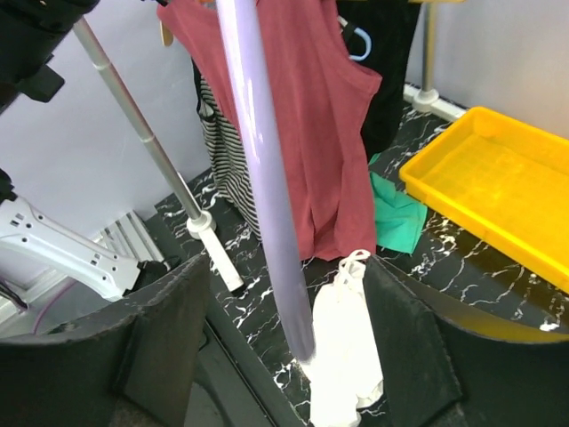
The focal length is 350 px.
left shift needed to align gripper with the white cloth at x=342, y=371?
no

Teleop check — nudging the hand 4.7 in forward, would it still be short of the white cloth at x=342, y=371?
no

